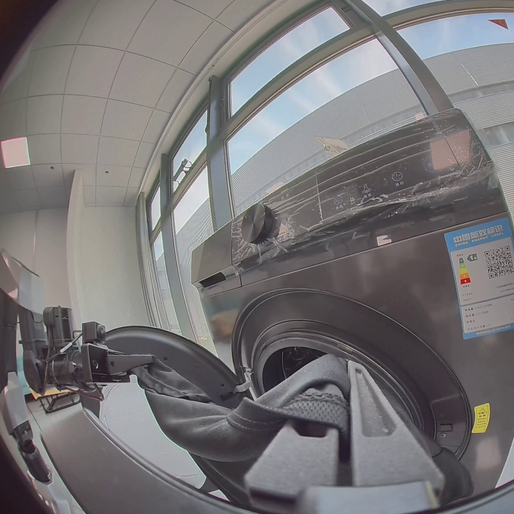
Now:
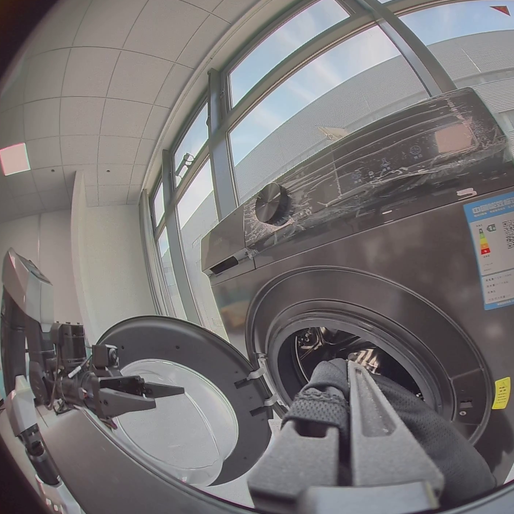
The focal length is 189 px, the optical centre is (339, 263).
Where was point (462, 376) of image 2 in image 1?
[441, 401]
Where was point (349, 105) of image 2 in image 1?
[345, 119]
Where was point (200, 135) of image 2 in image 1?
[199, 141]
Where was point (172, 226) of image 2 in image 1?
[167, 231]
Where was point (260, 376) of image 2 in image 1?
[246, 390]
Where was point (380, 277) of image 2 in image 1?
[360, 302]
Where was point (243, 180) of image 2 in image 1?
[239, 189]
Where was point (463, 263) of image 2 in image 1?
[442, 292]
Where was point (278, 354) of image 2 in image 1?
[263, 370]
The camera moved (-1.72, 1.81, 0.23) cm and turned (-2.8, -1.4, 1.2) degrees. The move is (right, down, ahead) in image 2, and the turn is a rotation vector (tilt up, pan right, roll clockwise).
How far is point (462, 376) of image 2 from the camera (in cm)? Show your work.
Same point in image 1: (441, 401)
Lens distortion: too large to triangulate
Depth by eye: about 18.6 cm
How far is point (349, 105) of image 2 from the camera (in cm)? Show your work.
Same point in image 1: (345, 119)
Lens distortion: too large to triangulate
Depth by eye: about 85.6 cm
